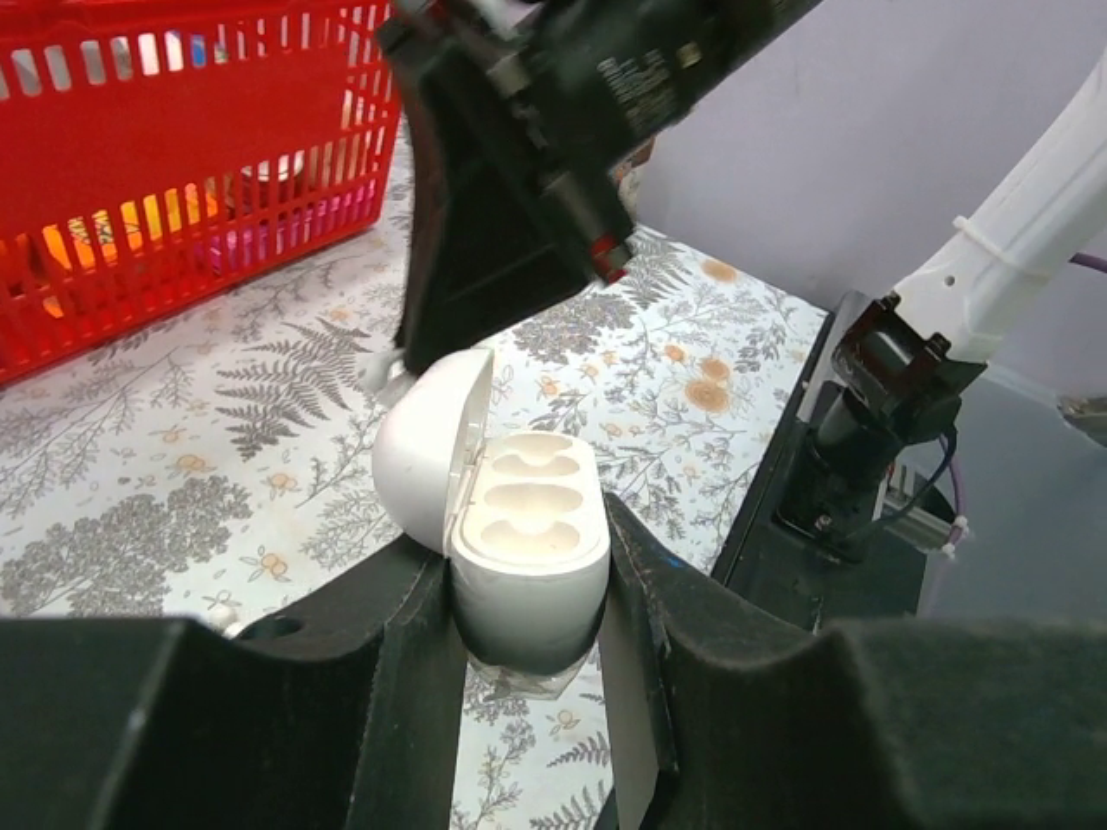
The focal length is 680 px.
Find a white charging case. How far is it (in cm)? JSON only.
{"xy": [509, 505], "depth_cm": 11.1}
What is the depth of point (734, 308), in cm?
70.1
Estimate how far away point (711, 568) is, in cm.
46.4
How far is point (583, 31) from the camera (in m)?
0.20
